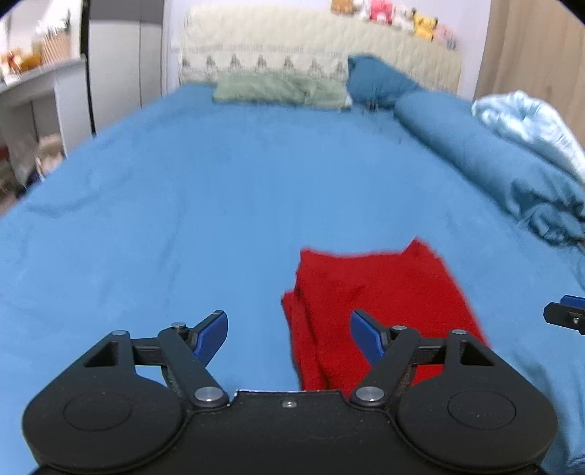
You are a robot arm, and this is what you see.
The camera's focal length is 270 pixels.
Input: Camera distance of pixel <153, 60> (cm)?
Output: 118.8 cm
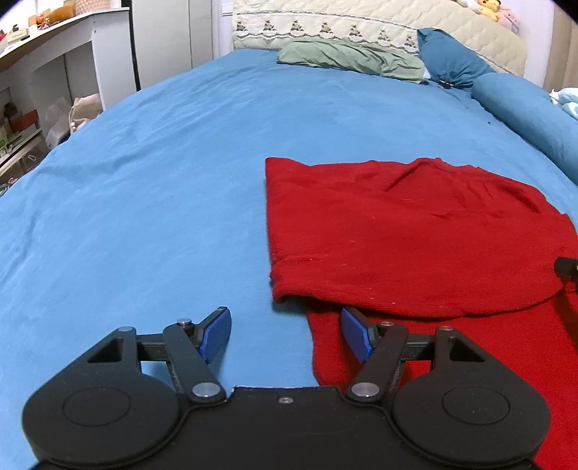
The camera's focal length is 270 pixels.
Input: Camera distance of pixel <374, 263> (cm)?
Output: 16.8 cm
